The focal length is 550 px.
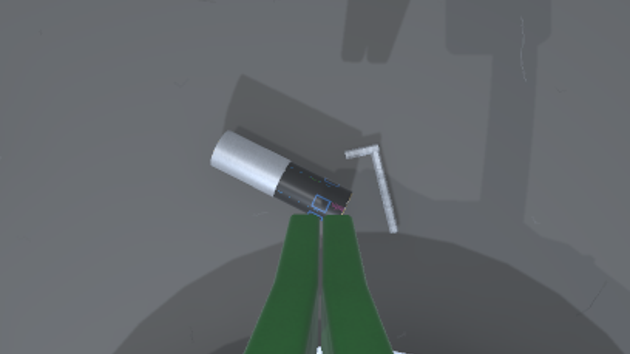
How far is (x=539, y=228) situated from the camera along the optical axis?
0.198 metres

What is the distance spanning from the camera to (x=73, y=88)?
8.15 inches

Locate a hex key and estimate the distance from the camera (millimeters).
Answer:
(380, 180), 198 millimeters

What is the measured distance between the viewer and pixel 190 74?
0.206m

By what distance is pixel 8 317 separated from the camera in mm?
200

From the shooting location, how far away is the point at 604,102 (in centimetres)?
20.1

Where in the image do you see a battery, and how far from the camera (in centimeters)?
(278, 177), 18.7 centimeters

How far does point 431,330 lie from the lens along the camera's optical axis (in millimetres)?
196

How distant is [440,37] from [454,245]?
3.05 inches

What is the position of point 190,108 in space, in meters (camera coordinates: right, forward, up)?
(-0.047, 0.205, 0.026)

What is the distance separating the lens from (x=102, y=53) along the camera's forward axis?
20.8 centimetres

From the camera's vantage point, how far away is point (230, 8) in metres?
0.208

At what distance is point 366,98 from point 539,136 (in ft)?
0.213

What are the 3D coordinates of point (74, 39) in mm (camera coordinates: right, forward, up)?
(-94, 209, 54)
